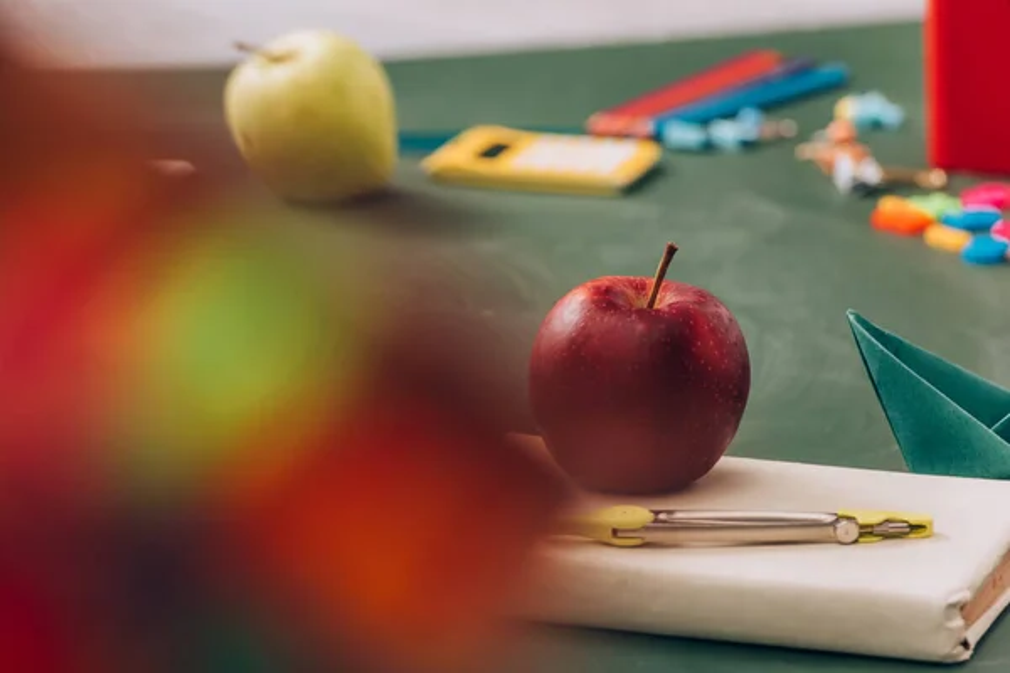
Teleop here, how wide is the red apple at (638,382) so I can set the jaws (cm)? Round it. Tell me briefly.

7 centimeters or so.

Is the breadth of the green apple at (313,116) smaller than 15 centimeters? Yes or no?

Yes.

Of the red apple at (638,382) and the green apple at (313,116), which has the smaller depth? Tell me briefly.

The red apple is the nearer one.

